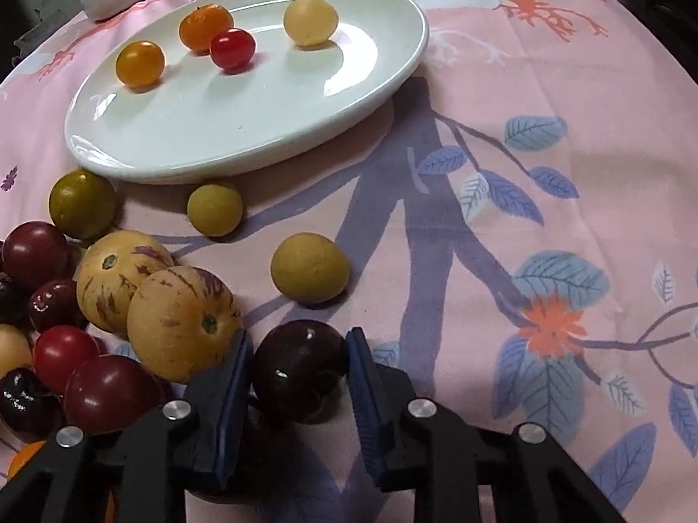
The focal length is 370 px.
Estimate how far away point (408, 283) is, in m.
0.140
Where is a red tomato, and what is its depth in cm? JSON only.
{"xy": [62, 348], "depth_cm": 12.6}
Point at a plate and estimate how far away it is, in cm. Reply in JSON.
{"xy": [203, 123], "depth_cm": 21.4}
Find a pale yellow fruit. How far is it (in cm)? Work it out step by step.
Pixel: (310, 269)
Opposite edges: (282, 242), (336, 296)
Size in the image = √((336 − 282)² + (296 − 242)²) = 76 px
Actual size ≈ 2.8 cm
Depth = focal length × actual size ÷ size in the image = 370 × 2.8 ÷ 76 = 13.6 cm
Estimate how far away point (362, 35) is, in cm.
23.5
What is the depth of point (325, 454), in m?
0.112
